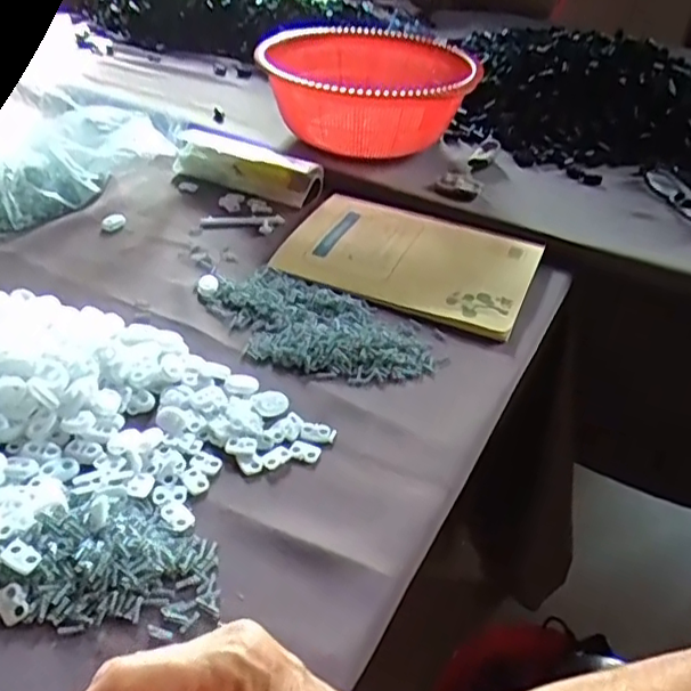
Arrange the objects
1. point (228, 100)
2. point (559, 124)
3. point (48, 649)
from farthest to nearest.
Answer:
point (228, 100)
point (559, 124)
point (48, 649)

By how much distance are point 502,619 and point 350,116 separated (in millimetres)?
646

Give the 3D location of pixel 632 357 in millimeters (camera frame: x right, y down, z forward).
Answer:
(249, 10, 605)

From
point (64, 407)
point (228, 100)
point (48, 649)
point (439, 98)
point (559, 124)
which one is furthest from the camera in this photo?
point (228, 100)

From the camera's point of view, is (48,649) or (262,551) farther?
(262,551)

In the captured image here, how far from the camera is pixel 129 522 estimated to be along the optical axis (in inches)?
14.36

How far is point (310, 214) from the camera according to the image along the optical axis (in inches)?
25.55

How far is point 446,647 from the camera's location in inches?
36.24

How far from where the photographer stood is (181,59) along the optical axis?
3.277 feet

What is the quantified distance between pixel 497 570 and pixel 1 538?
0.64 metres

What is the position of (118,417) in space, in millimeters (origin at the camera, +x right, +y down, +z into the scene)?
(-141, 45, 432)

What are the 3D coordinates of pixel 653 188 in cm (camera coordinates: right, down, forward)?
(32.7, -16.6, 73.9)

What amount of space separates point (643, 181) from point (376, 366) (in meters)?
0.44

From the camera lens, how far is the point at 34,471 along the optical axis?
392 millimetres

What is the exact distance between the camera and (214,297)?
0.55m

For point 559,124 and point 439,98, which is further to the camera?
point 559,124

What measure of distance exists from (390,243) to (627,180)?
1.032 ft

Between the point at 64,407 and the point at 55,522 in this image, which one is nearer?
the point at 55,522

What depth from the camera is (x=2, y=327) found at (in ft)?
1.50

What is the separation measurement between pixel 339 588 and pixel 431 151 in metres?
0.55

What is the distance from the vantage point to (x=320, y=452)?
0.43 metres

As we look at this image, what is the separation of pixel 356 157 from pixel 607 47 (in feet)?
1.24

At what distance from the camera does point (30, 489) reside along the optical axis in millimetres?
378
